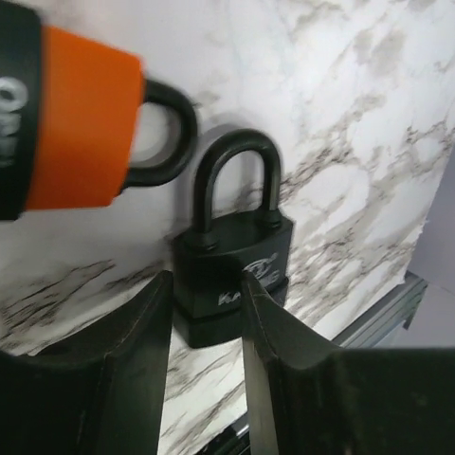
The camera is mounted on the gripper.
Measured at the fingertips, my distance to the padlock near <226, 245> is 1.9 centimetres.
